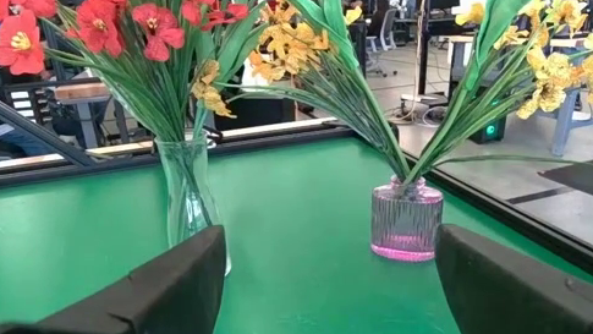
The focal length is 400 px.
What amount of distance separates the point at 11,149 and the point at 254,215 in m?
2.17

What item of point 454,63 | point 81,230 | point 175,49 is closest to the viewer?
point 175,49

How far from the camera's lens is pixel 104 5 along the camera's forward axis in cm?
27.4

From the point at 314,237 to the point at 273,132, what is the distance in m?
0.42

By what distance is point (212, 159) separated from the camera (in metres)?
0.74

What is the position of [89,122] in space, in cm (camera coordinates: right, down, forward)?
(-108.6, -23.1, 204.8)

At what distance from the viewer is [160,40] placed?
0.28 metres

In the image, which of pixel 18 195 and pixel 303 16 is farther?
pixel 18 195

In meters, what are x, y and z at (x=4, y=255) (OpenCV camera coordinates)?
(-0.337, 0.101, 0.441)

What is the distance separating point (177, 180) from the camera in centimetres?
36.3

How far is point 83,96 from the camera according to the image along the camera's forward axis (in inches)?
80.16

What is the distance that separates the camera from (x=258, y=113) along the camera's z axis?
283.7cm

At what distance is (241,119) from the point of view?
2.88m

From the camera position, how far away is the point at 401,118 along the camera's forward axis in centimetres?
393.7

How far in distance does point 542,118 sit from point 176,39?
433.8cm

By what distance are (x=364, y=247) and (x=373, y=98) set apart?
0.16m

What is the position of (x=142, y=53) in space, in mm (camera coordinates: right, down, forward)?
(-115, -85, 294)

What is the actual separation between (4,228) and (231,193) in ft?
0.99

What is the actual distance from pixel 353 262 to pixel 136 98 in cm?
25.4

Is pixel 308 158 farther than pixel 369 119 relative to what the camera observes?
Yes

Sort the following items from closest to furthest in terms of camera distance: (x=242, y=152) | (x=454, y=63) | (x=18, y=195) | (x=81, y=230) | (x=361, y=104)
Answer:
(x=361, y=104)
(x=81, y=230)
(x=18, y=195)
(x=242, y=152)
(x=454, y=63)

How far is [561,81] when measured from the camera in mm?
273
